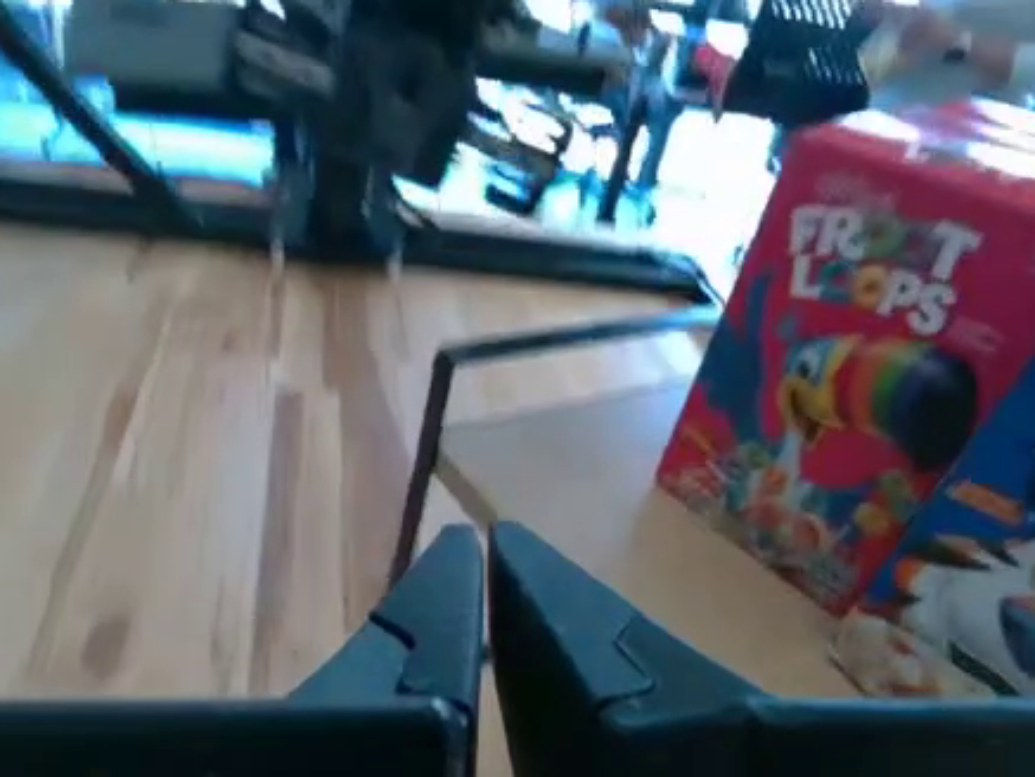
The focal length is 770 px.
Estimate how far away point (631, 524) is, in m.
0.246
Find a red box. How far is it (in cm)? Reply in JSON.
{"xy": [936, 235], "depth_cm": 18.1}
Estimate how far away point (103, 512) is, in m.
0.415
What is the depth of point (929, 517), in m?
0.182
